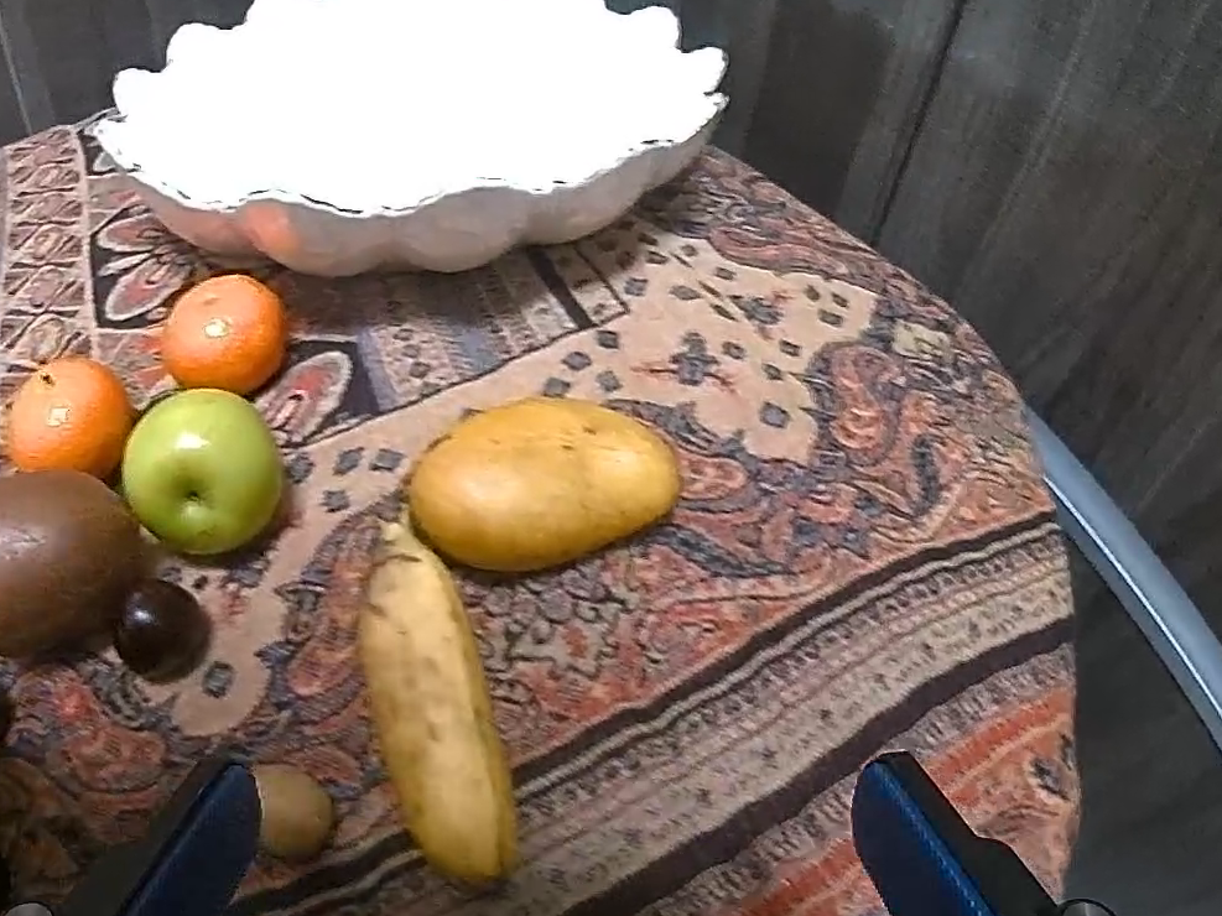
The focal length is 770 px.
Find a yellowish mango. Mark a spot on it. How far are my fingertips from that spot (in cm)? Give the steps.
Where the fingertips would meet: at (561, 751), depth ≈ 12.9 cm
Yellowish mango: at (544, 485), depth ≈ 20.0 cm
Forward = object depth - fingertip depth = 20.0 - 12.9 = 7.1 cm
Right of the fingertips ≈ -0.4 cm
Down from the fingertips ≈ -5.1 cm
Straight-line distance = √(forward² + right² + down²) = √(7.1² + (-0.4)² + (-5.1)²) = 8.8 cm
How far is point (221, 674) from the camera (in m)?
0.195
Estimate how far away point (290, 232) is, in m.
0.226
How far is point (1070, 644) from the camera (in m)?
0.222
